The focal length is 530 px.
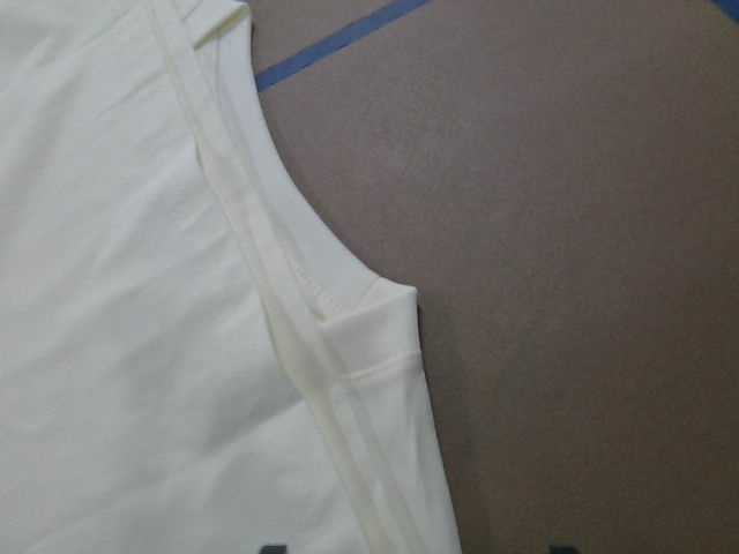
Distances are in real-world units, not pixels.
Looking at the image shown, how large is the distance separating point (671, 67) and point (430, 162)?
3.91 inches

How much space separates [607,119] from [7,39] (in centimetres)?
30.3

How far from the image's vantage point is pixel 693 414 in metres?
0.160

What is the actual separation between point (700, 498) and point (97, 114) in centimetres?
27.7

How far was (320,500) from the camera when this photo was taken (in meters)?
0.166

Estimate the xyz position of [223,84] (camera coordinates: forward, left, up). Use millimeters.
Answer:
(242, 67, 86)

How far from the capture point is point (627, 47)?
0.212m

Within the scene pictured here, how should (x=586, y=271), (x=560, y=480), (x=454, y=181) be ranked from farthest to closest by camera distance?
(x=454, y=181), (x=586, y=271), (x=560, y=480)

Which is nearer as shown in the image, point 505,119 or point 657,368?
point 657,368

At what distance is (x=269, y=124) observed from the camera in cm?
23.1

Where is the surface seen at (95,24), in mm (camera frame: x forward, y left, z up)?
(274, 142, 129)

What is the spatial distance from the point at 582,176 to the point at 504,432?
0.097m

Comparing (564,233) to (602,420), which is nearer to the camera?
(602,420)

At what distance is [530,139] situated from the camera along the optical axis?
0.205 m

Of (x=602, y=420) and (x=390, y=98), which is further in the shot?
(x=390, y=98)

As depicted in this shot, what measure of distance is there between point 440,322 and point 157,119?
156 mm

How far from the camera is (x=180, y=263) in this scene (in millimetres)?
207

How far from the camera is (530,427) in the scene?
16.7 centimetres

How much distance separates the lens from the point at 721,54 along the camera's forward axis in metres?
0.203

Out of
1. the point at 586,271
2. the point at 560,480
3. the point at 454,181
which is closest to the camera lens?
the point at 560,480

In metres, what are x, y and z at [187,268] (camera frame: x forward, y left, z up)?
(0.206, 0.071, 0.003)

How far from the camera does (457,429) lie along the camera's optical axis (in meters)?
0.171

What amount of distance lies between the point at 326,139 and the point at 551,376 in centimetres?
12.8
